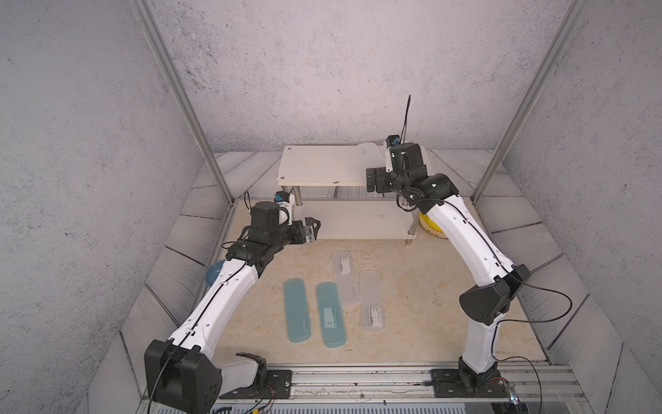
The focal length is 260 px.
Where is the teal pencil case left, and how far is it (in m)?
(299, 325), 0.846 m
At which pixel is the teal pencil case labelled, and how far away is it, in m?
(330, 310), 0.876 m
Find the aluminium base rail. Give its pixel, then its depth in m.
(392, 383), 0.759 m
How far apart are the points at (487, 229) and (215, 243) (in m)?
1.212
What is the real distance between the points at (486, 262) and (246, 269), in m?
0.459
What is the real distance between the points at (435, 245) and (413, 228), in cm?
15.3
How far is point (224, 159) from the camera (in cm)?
110.9
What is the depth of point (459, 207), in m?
0.524
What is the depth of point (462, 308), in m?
0.556
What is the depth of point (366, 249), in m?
1.060
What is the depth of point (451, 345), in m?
0.817
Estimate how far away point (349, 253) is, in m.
1.035
